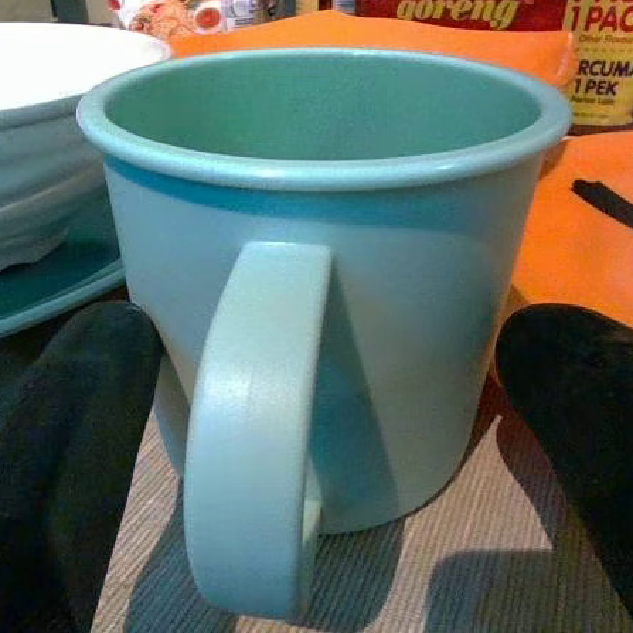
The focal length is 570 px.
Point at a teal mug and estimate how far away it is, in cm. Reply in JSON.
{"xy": [320, 278], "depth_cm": 7.2}
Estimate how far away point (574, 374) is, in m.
0.078
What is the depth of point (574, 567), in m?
0.106
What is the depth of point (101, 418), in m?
0.073
